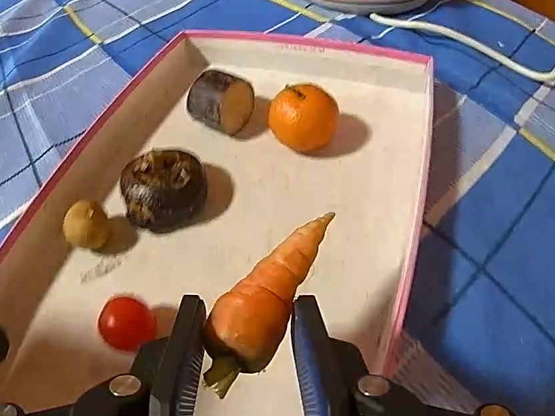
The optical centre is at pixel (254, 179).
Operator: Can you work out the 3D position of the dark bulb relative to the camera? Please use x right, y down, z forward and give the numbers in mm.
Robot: (-41, -3, 203)
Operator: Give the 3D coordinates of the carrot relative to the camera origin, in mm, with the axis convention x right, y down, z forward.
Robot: (9, 24, 119)
